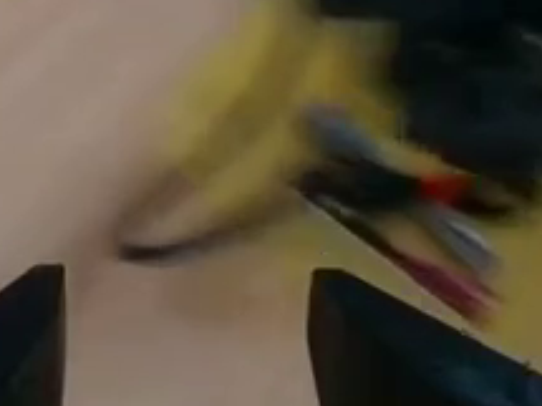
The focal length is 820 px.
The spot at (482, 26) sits 34.0 centimeters from the camera.
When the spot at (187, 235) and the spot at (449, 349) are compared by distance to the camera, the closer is the spot at (449, 349).
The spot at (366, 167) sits 55.9 centimeters from the camera.
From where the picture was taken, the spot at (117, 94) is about 52.6 centimeters away.
